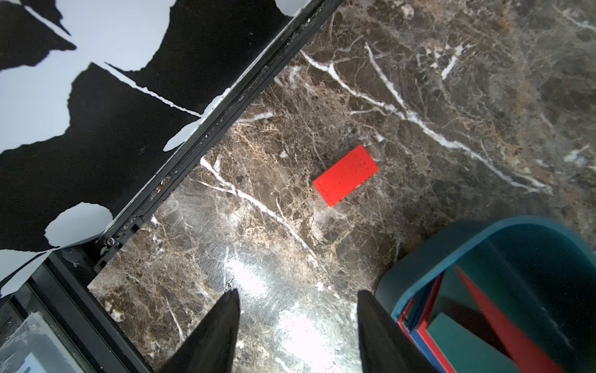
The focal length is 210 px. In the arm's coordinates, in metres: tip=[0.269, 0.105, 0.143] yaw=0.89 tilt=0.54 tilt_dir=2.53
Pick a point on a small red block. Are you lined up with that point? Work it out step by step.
Small red block: pixel (357, 166)
Going straight down, the gripper lands at: (298, 240)
Gap right in the image ~ 0.057 m
Gap up in the image ~ 0.069 m
Image right, in the arm's axes = (cos(yaw), sin(yaw)) = (cos(0.89), sin(0.89)) = (0.629, 0.777)
Image up, in the arm's axes = (-sin(yaw), cos(yaw)) = (-0.777, 0.629)
Move = gap right * image right + gap up * image up = 0.057 * (0.629, 0.777) + 0.069 * (-0.777, 0.629) = (-0.018, 0.088) m
New position = tip + move = (0.269, 0.105) + (-0.018, 0.088) = (0.251, 0.193) m
Distance to move = sqrt((-0.018)**2 + 0.088**2) = 0.090 m
Lined up (within 0.02 m)? 0.090 >= 0.02, so no
